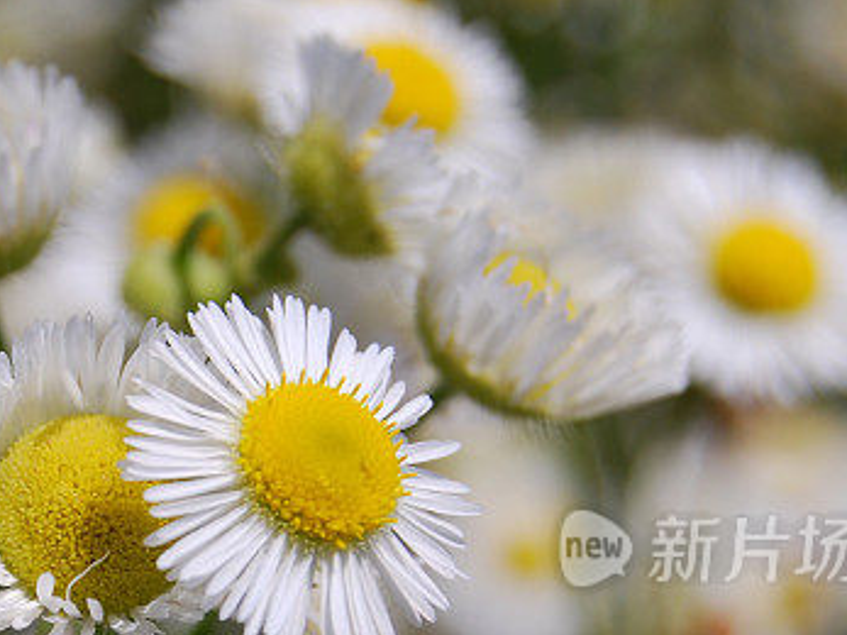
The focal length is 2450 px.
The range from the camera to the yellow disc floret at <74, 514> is 5.3 inches.
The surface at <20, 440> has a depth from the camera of 5.5 inches.
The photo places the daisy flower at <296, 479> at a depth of 5.3 inches.
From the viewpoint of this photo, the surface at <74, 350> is 5.5 inches away.
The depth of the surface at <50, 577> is 5.3 inches.
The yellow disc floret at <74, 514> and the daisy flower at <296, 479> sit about 0.5 inches from each other.
